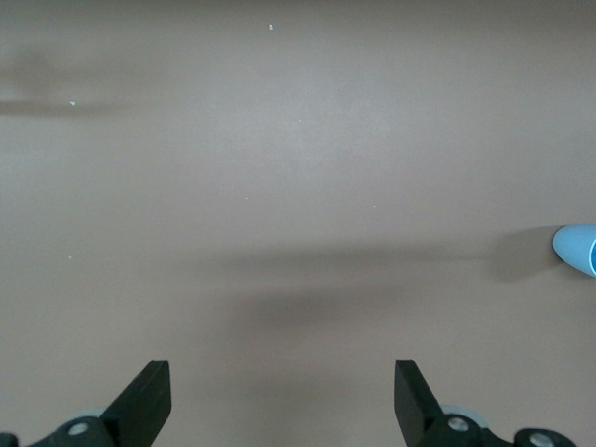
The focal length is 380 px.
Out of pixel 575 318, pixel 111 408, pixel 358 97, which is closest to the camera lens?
pixel 111 408

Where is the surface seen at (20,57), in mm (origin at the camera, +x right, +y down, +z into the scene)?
(-424, -253, 590)

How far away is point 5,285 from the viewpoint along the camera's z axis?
65.2 cm

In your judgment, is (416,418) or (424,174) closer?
(416,418)

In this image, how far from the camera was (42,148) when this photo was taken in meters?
0.611

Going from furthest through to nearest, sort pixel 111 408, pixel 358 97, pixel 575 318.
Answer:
1. pixel 575 318
2. pixel 358 97
3. pixel 111 408

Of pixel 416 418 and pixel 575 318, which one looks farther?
pixel 575 318

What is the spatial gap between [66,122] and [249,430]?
0.599 meters

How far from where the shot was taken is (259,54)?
0.572 m

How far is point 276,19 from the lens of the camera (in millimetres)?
563

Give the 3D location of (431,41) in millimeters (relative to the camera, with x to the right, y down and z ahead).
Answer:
(198, -269, 557)

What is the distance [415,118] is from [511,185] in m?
0.185

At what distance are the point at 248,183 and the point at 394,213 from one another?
0.235 meters

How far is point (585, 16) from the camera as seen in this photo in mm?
540

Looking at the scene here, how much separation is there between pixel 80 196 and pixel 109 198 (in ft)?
0.160

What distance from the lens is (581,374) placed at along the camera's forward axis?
2.059ft

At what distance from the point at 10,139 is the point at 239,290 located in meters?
0.436

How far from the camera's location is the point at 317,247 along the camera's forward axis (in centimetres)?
61.5

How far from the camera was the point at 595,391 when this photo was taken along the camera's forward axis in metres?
0.630

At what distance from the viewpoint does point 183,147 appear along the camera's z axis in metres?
0.600

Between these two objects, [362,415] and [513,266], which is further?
[362,415]

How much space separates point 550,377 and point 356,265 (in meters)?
0.386

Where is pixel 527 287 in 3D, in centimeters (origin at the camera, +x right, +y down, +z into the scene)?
(37.4, 10.5, 60.8)
